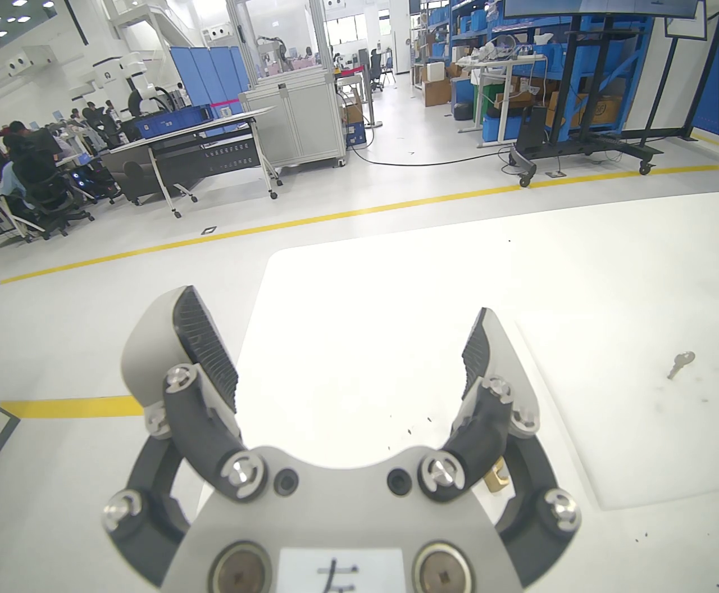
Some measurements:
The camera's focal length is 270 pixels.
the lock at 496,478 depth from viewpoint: 0.21 m.
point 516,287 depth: 0.36 m.
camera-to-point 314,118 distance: 2.70 m.
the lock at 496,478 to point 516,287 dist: 0.25 m.
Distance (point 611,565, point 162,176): 3.57 m.
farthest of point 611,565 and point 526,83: Point 526,83.
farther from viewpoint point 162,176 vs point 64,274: Point 162,176.
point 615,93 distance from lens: 2.02 m.
